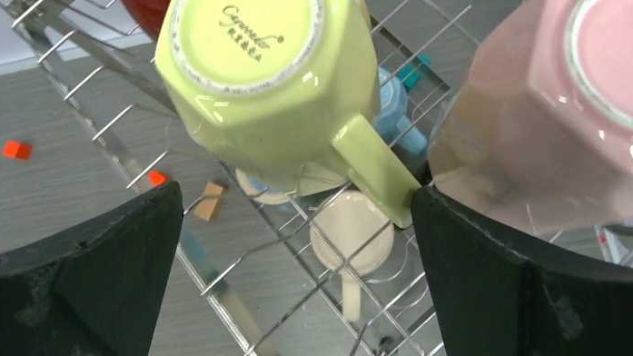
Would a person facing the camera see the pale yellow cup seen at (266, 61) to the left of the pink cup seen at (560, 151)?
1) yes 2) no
2
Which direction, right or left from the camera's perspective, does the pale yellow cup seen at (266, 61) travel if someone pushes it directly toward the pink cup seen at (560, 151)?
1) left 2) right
2
